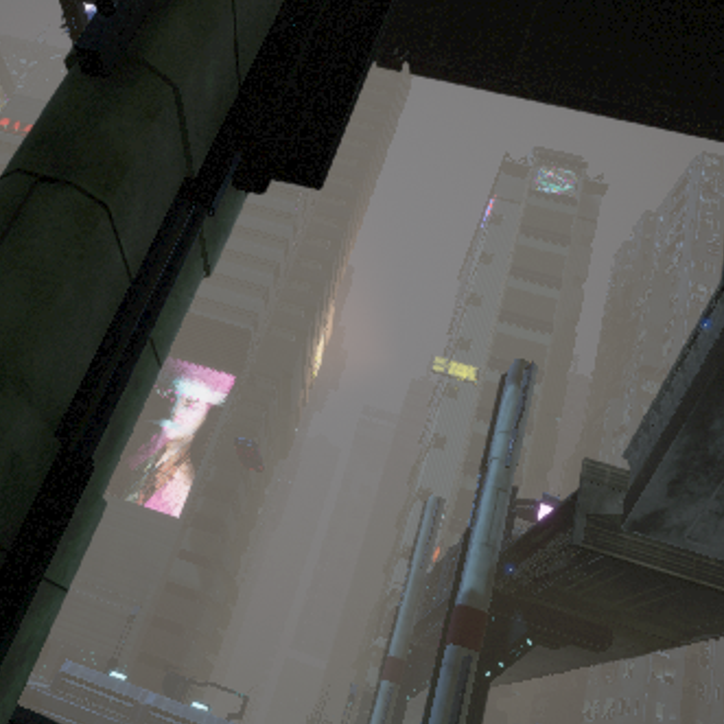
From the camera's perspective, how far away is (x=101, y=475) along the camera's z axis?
461 cm

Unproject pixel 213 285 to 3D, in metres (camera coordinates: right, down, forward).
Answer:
(-14.43, -7.20, 65.68)

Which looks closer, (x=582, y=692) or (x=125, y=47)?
(x=125, y=47)

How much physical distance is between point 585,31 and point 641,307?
8121 cm

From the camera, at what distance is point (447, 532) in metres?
65.2

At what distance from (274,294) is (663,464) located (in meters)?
58.2

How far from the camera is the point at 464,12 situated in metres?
9.33

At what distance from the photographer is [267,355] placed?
6923 cm

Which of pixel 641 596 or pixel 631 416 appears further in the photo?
pixel 631 416

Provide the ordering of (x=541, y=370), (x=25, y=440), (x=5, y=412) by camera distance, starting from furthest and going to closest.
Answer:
(x=541, y=370) > (x=25, y=440) > (x=5, y=412)

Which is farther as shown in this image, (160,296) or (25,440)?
(160,296)

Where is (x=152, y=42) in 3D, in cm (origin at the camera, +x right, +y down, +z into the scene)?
(-123, -184, 403)

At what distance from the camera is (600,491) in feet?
49.7

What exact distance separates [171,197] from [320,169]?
1154 mm

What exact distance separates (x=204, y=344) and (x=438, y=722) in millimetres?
50702

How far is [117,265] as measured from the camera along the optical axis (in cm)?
397

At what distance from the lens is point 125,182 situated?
380cm

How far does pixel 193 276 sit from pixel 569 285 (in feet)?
270

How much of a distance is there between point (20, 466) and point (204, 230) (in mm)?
2498

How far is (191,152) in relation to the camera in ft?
14.9

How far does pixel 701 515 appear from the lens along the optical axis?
14.3 metres

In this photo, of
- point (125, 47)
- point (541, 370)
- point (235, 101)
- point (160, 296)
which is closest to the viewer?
point (125, 47)

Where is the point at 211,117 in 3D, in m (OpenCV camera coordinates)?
(-1.04, -1.65, 4.73)
